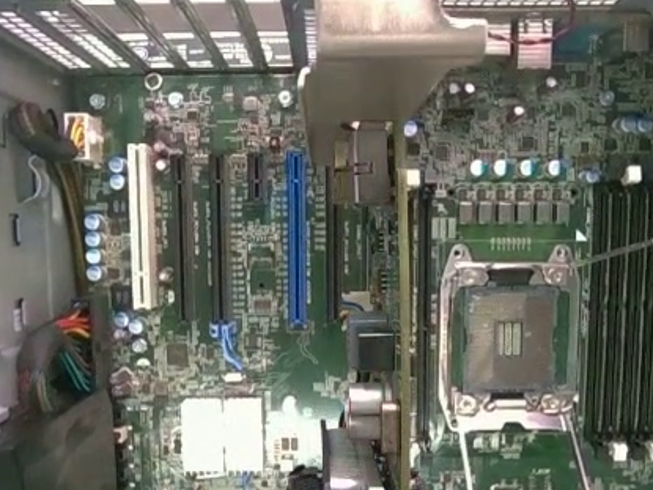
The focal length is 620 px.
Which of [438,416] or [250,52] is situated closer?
[250,52]

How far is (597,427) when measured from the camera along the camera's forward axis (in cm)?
33.5

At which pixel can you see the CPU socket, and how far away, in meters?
(513,334), 0.336 meters

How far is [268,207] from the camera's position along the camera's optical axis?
0.34 m

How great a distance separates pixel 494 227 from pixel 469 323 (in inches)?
2.11

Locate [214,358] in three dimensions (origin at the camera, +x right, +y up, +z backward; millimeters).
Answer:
(-61, -63, -337)

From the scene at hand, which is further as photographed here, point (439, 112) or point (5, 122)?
point (439, 112)

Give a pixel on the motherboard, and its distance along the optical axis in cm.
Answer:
(230, 437), 33.3 cm

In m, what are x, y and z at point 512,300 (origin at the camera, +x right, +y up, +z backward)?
(0.101, -0.030, -0.335)

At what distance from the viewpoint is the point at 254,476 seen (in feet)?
1.11

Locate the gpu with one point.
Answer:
(403,311)

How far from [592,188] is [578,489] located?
0.17m

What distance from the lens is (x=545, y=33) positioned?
1.007 feet

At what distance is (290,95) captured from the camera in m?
0.34

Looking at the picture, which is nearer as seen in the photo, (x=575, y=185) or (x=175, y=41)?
(x=175, y=41)

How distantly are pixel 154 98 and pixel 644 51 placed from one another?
0.822ft

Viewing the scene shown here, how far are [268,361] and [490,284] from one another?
5.03 inches

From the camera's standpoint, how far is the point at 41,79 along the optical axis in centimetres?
30.8

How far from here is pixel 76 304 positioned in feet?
1.02

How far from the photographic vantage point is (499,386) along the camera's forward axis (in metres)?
0.34
